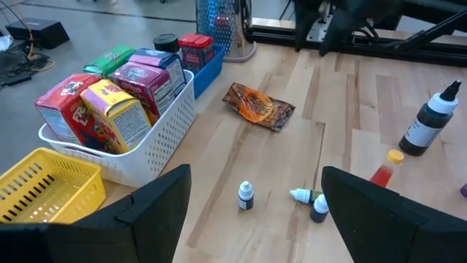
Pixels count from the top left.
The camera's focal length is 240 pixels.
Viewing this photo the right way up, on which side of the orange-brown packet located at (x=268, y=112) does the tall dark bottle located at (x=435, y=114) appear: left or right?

right

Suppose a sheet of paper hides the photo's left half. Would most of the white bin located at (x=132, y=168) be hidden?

yes

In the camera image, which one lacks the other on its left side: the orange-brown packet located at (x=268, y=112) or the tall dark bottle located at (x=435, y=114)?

the orange-brown packet

